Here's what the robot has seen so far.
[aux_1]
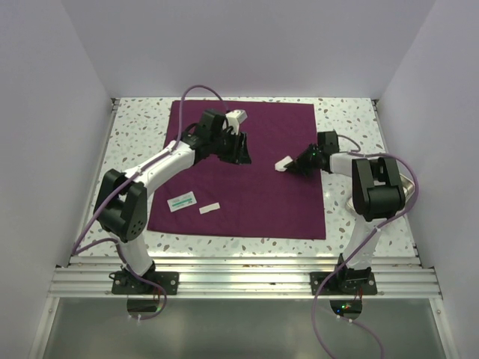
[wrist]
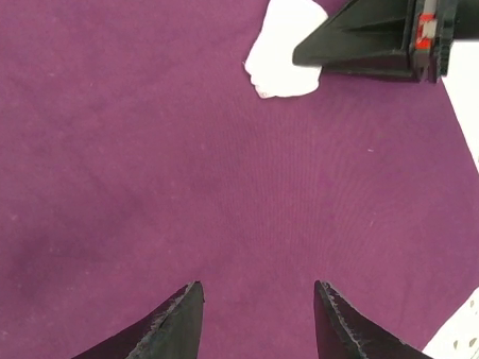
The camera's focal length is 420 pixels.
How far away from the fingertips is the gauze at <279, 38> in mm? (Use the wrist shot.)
It measures 205 mm.
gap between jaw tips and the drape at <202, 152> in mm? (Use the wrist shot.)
The drape at <202, 152> is 146 mm away.
